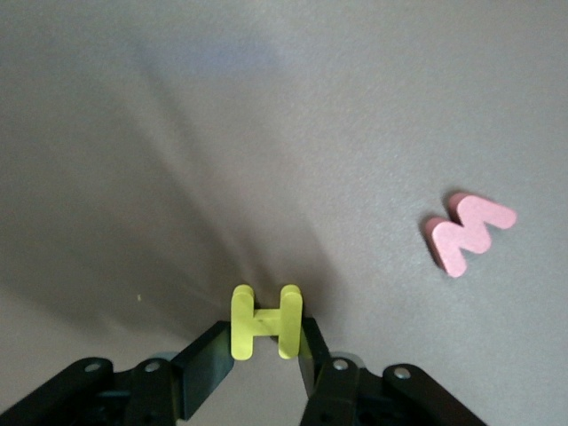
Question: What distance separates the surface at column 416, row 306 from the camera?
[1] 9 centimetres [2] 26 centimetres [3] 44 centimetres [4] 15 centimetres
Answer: [4]

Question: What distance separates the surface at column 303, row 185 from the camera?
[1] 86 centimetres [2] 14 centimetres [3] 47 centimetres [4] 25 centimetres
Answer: [2]

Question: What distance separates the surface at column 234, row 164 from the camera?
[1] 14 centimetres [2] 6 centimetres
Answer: [1]

